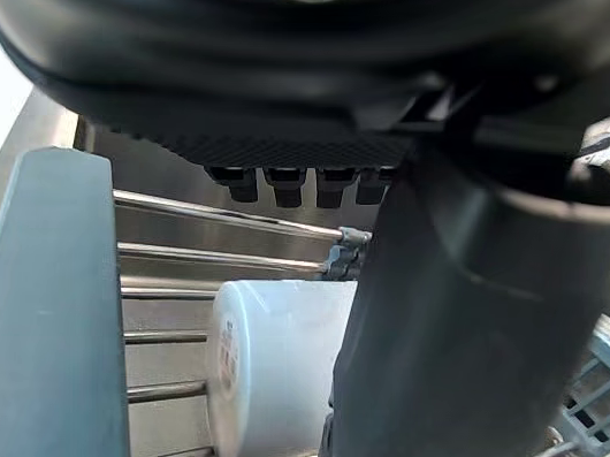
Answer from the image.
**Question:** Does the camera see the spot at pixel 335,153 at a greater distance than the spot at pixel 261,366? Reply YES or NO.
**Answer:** NO

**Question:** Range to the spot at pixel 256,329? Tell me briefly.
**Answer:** Depth: 11.7 centimetres.

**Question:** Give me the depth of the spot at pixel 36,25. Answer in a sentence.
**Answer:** It's 4.4 centimetres away.

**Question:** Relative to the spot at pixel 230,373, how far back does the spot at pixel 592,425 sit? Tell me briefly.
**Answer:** Around 13.5 centimetres deeper.

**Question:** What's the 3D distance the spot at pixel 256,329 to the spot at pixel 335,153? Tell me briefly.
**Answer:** Roughly 7.6 centimetres.

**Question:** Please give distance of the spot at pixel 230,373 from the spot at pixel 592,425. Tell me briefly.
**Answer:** Roughly 30.7 centimetres.

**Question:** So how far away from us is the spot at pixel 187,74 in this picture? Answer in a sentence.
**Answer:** That's 4.7 centimetres.

